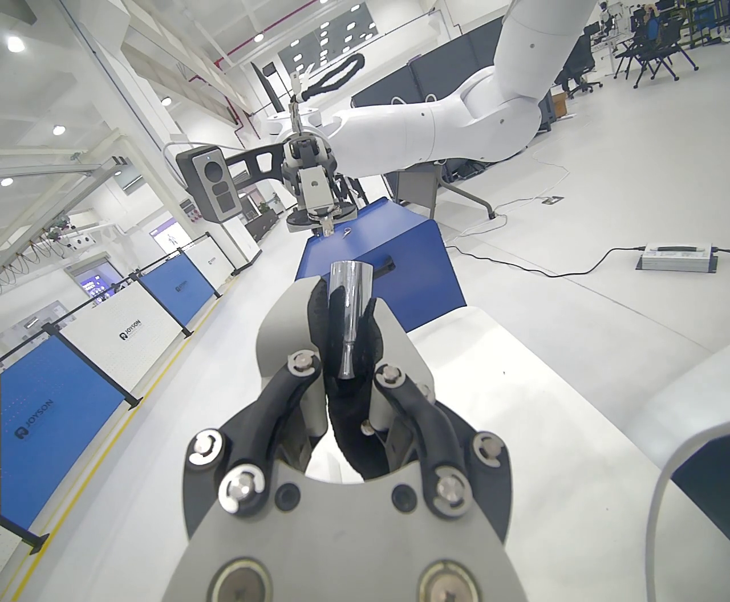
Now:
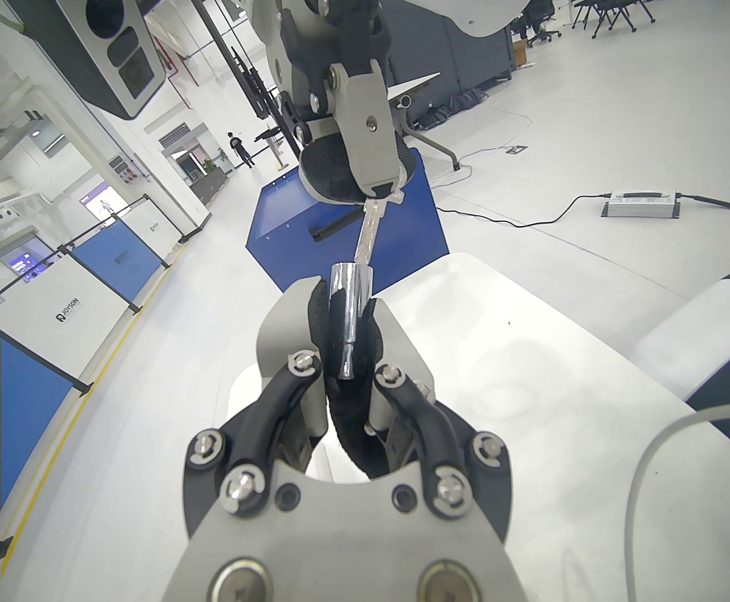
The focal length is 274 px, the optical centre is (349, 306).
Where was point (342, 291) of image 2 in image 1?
moved
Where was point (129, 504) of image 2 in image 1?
[161, 513]
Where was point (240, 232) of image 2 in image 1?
[288, 268]
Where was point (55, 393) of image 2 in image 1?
[108, 404]
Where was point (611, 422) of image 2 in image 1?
[572, 462]
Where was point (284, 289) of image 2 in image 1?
hidden
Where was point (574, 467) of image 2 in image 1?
[535, 496]
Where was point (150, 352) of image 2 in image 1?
[196, 373]
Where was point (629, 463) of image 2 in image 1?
[582, 497]
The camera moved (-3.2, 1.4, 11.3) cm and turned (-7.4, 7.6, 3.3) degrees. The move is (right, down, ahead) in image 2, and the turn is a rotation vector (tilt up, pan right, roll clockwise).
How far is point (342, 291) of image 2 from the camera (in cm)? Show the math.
Match in image 1: it moved, so can't triangulate
Depth by eye ≈ 11.6 cm
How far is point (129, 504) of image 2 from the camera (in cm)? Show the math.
Match in image 1: (161, 513)
Lens distortion: too large to triangulate
Depth by eye ≈ 130.5 cm
